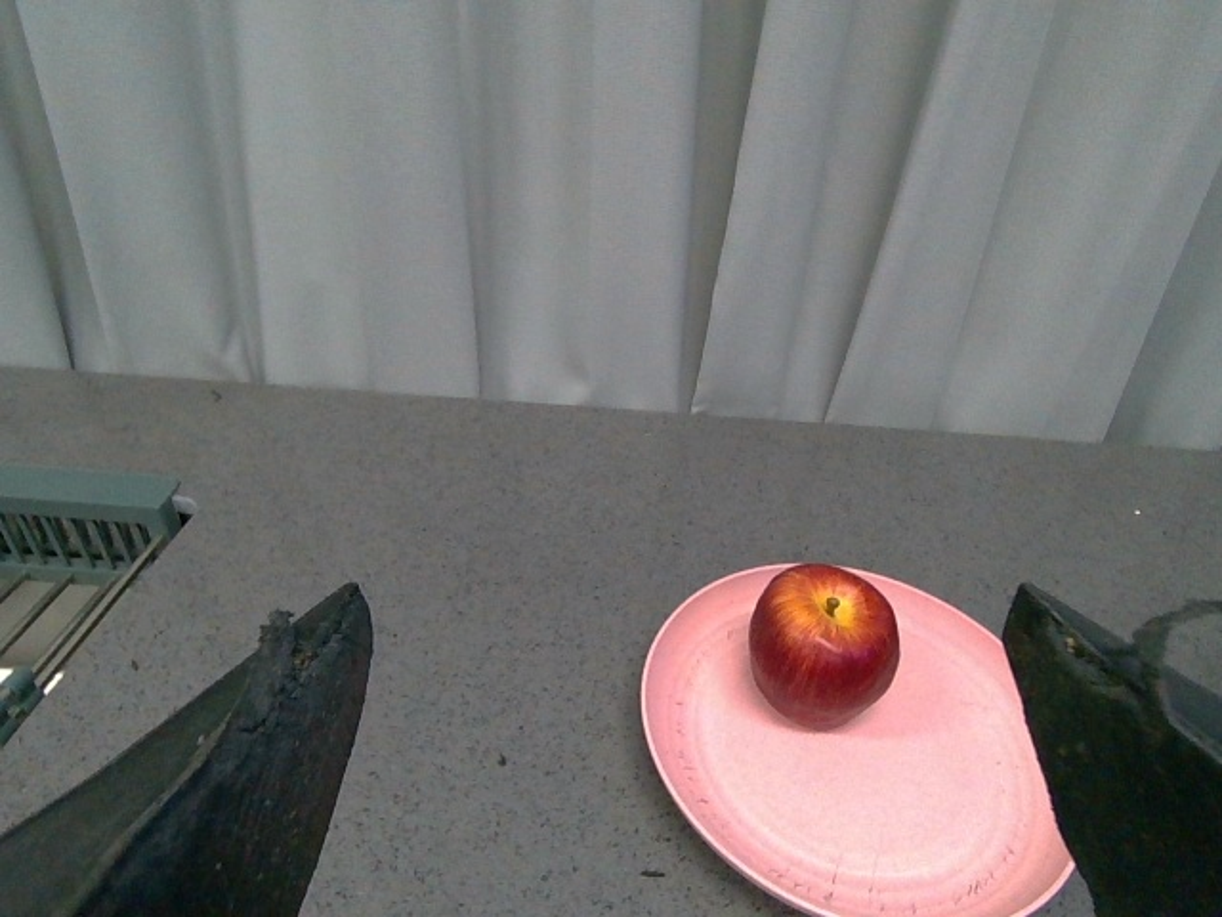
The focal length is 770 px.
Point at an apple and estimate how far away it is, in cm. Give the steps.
Pixel: (821, 635)
Endpoints: (823, 564), (823, 728)
Size in the image = 728 − 564 = 164 px
Actual size ≈ 8.5 cm
Depth = focal length × actual size ÷ size in the image = 770 × 8.5 ÷ 164 = 39.9 cm
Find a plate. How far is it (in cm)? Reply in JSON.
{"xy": [909, 810], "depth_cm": 37.6}
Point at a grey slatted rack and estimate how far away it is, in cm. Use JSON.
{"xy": [79, 530], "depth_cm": 56.4}
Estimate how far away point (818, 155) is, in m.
0.580
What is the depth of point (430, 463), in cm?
62.3
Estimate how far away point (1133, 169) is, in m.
0.581
